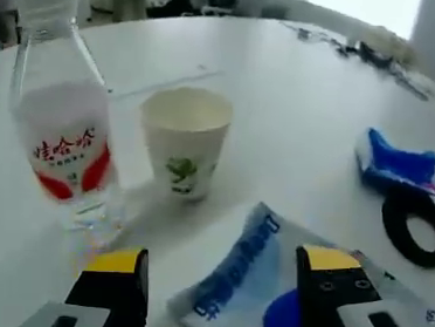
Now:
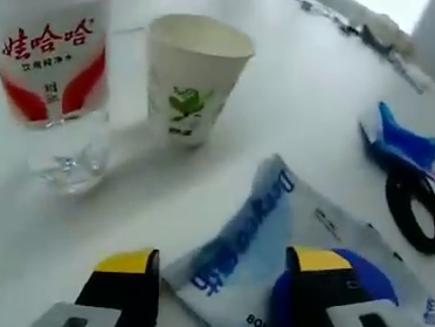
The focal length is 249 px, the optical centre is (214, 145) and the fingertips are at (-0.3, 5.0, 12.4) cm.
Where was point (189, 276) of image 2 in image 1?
[191, 306]
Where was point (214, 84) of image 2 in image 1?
[203, 152]
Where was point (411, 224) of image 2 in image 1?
[407, 242]
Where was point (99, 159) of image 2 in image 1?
[118, 215]
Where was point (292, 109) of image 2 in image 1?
[287, 150]
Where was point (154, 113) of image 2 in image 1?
[158, 176]
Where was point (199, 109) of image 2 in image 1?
[193, 172]
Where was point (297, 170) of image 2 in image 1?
[283, 212]
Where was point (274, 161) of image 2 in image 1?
[259, 208]
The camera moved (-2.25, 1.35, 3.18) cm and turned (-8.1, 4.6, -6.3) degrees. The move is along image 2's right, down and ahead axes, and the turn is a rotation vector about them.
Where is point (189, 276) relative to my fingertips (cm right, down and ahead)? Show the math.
Match in image 1: (191, 306)
Lens distortion: too large to triangulate
Estimated depth: about 10.8 cm
Right of the camera: about -1.2 cm
Down from the camera: about 6.3 cm
Offset = (right, down, depth) - fingertips = (-1.2, 6.3, 10.8) - (-0.3, 5.0, 12.4) = (-0.9, 1.3, -1.6) cm
Between the fingers? maybe
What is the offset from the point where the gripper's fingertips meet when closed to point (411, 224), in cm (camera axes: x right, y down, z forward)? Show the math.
Match in image 1: (407, 242)
Lens distortion: too large to triangulate
Estimated depth: about 18.2 cm
Right of the camera: about 19.6 cm
Down from the camera: about 7.9 cm
Offset = (right, down, depth) - fingertips = (19.6, 7.9, 18.2) - (-0.3, 5.0, 12.4) = (19.9, 2.9, 5.8) cm
Between the fingers? no
